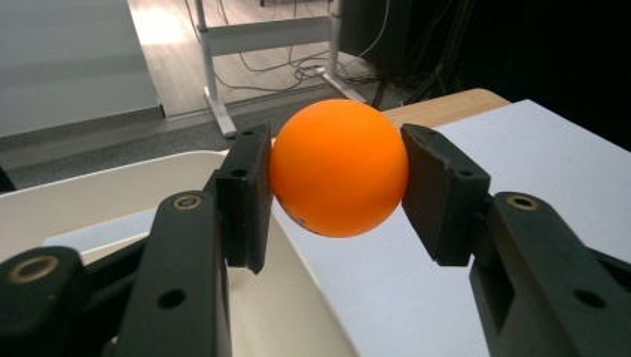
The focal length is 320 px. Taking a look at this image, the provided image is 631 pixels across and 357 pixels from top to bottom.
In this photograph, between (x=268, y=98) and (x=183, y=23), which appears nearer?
(x=268, y=98)

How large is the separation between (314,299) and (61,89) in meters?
1.783

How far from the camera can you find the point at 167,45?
96.97 inches

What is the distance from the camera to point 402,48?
1.846 meters

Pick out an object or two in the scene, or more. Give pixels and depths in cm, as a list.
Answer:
- small orange ball [338,168]: 9.7 cm

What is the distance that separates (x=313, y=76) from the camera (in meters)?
2.206

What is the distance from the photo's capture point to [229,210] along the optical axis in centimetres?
8.3

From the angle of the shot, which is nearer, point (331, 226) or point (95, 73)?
point (331, 226)

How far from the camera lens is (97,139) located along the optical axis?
5.039ft

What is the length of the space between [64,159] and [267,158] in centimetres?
171.0

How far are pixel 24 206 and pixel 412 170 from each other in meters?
0.213

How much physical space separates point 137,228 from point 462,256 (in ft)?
1.083

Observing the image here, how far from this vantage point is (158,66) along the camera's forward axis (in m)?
2.187

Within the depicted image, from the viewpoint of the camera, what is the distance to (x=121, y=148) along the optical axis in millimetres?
1497

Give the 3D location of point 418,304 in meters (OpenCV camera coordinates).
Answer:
(0.097, 0.116, 0.295)

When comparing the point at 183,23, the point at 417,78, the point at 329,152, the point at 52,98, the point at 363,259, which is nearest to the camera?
the point at 329,152

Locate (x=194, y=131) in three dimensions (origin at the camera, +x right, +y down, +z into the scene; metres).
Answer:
(-0.606, -0.236, 1.630)

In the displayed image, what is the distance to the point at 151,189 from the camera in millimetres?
215
